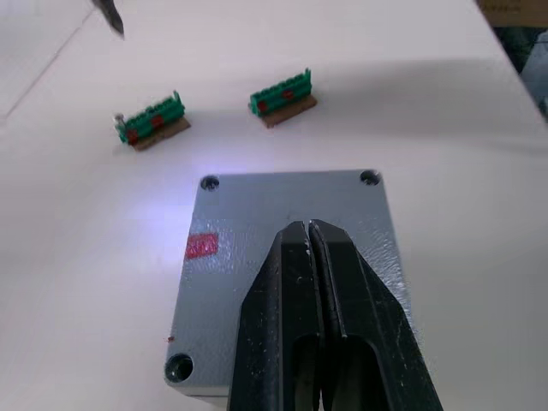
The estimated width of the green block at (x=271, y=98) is 1.5 centimeters.
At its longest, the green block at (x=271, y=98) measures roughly 4.6 centimeters.
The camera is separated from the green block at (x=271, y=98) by 23.2 centimeters.
